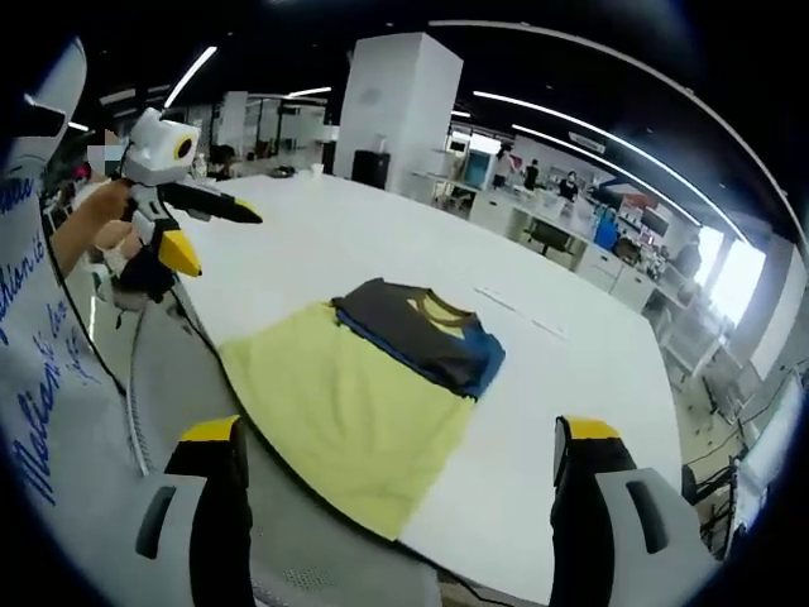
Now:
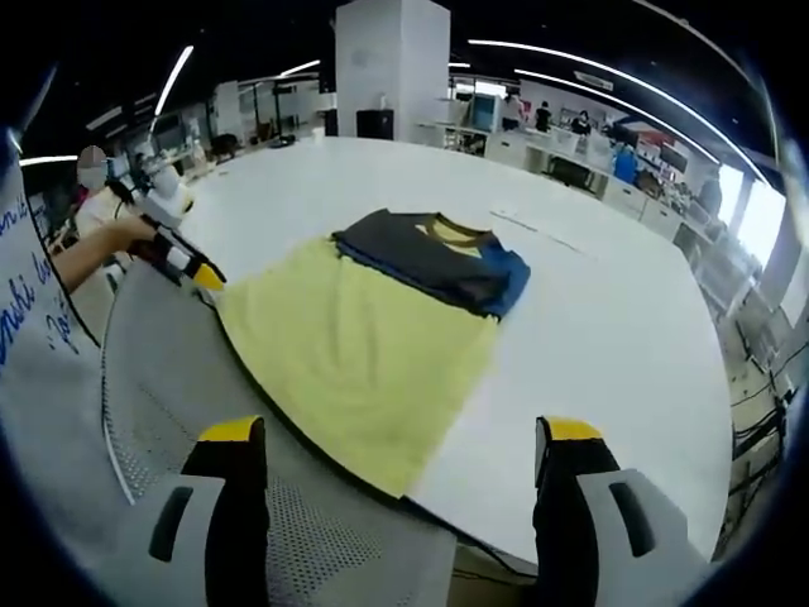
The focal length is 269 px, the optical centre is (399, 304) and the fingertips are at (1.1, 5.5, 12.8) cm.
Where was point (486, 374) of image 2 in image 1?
[462, 448]
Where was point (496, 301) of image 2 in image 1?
[474, 383]
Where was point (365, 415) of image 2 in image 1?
[362, 474]
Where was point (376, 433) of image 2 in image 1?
[370, 488]
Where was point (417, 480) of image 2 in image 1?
[406, 527]
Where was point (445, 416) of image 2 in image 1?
[427, 479]
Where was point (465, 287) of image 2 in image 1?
[448, 368]
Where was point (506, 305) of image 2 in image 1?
[482, 386]
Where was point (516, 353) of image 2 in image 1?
[487, 429]
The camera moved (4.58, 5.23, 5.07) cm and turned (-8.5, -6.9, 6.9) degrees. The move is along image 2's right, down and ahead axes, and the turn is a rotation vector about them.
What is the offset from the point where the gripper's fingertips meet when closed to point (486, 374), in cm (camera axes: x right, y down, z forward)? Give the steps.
Match in image 1: (462, 448)
Lens distortion: too large to triangulate
Depth ≈ 28.0 cm
Right of the camera ≈ 9.6 cm
Down from the camera ≈ 7.8 cm
From the fingertips = (right, down, depth) - fingertips = (9.6, 7.8, 28.0) - (1.1, 5.5, 12.8) = (8.5, 2.3, 15.2) cm
Between the fingers? no
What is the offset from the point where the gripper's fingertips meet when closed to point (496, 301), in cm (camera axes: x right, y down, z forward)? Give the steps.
Match in image 1: (474, 383)
Lens distortion: too large to triangulate
Depth ≈ 34.6 cm
Right of the camera ≈ 13.1 cm
Down from the camera ≈ -0.4 cm
From the fingertips = (right, down, depth) - fingertips = (13.1, -0.4, 34.6) - (1.1, 5.5, 12.8) = (12.0, -5.9, 21.8) cm
Between the fingers? no
